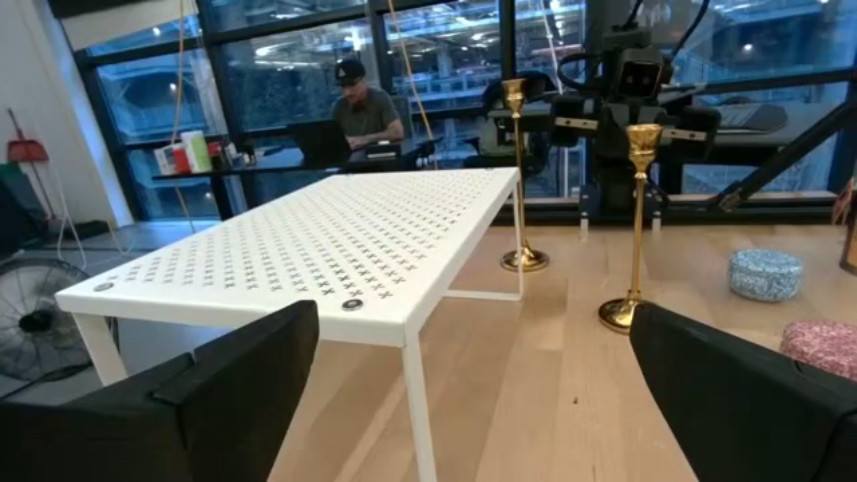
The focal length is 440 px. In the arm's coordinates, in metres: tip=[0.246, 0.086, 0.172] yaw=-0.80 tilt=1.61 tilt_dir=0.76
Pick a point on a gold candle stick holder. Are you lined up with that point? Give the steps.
Gold candle stick holder: pixel (644, 134)
Going straight down, the gripper lands: below the picture
Error right in the picture ≈ 0.201 m
Error up in the picture ≈ 0.339 m
Picture right, in the arm's axes = (cos(yaw), sin(yaw)) = (cos(-0.80), sin(-0.80)) = (0.697, -0.717)
Picture up, in the arm's axes = (-sin(yaw), cos(yaw)) = (0.717, 0.697)
Move = error right * picture right + error up * picture up = 0.201 * (0.697, -0.717) + 0.339 * (0.717, 0.697) = (0.383, 0.092) m
Goal = tip + move = (0.246, 0.086) + (0.383, 0.092) = (0.629, 0.178) m
Distance to move = sqrt(0.383^2 + 0.092^2) = 0.394 m
Lined up (within 0.02 m)? 0.394 >= 0.02, so no
